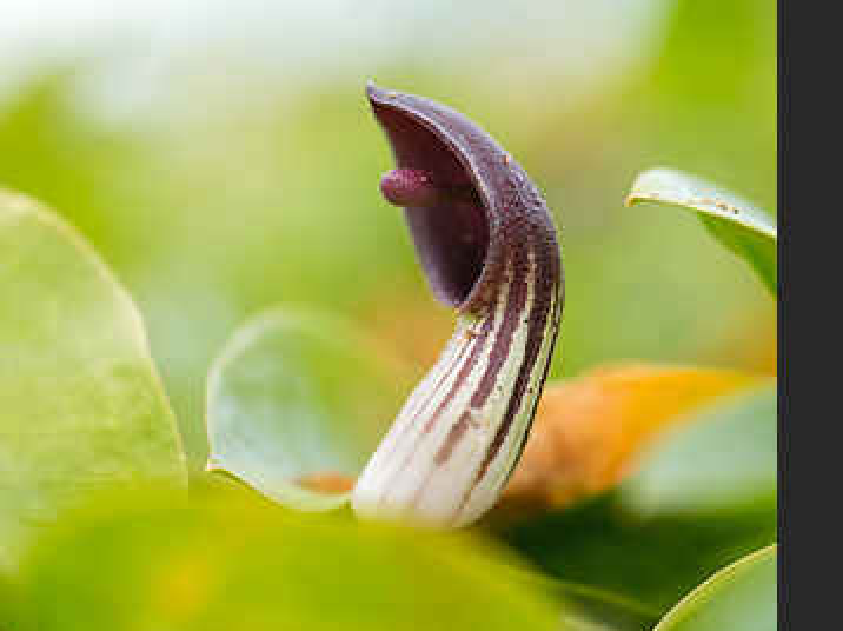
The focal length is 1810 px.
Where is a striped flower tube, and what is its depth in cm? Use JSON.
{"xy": [488, 302], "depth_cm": 15.6}
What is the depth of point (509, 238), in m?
0.152
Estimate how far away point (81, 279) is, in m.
0.163
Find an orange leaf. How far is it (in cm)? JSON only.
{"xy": [603, 429], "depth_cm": 19.2}
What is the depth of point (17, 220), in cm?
16.8
